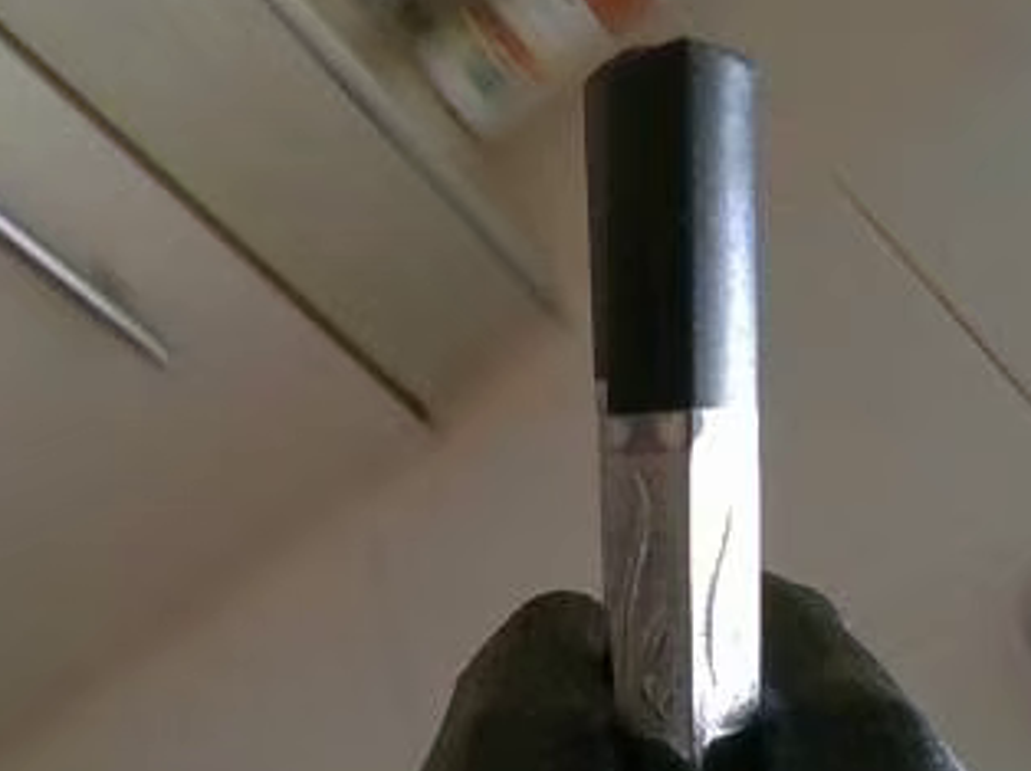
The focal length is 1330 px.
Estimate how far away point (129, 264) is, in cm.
51.5
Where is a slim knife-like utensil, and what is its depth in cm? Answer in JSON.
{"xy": [671, 113], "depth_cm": 7.3}
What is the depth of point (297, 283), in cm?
53.9
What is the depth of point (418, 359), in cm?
58.0
